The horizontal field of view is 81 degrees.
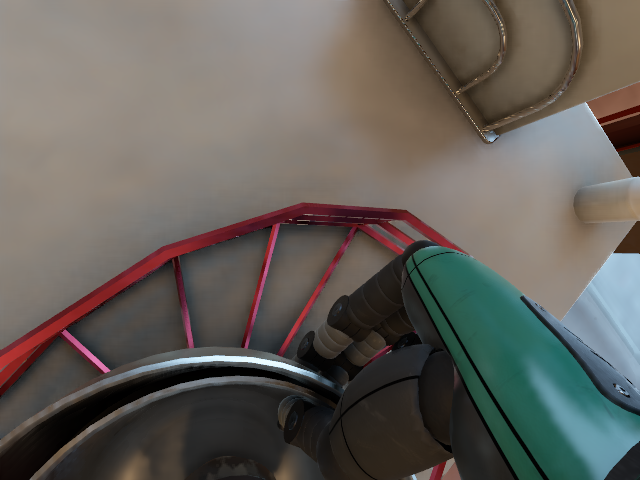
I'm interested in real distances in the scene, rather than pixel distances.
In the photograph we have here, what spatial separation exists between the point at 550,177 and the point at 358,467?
0.906 feet

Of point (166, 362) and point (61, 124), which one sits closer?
point (166, 362)

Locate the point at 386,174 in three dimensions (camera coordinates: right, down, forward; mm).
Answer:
(44, -43, 248)

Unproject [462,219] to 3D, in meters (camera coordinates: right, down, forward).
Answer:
(0.101, -0.015, 0.266)

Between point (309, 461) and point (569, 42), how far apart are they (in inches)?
10.19

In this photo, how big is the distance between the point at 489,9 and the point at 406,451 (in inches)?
8.77

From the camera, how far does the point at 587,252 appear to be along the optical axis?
302 mm

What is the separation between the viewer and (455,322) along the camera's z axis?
96 mm

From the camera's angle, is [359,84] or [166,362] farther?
[359,84]

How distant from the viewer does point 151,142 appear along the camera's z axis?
205 millimetres

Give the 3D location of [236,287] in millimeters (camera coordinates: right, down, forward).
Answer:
(-48, 27, 217)

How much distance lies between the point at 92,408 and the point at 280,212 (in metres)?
0.12

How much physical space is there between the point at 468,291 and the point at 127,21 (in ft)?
0.72

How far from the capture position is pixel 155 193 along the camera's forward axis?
205 millimetres

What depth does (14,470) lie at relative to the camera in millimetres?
140

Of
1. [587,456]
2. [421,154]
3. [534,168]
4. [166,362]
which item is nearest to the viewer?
[587,456]

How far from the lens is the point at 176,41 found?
0.21 metres

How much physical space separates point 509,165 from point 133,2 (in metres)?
0.27

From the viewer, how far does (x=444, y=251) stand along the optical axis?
0.13 metres

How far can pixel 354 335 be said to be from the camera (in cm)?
16.5

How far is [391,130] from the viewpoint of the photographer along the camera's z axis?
0.25 m

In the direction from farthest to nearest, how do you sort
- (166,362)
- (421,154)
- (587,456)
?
(421,154), (166,362), (587,456)

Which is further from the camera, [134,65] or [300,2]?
[300,2]
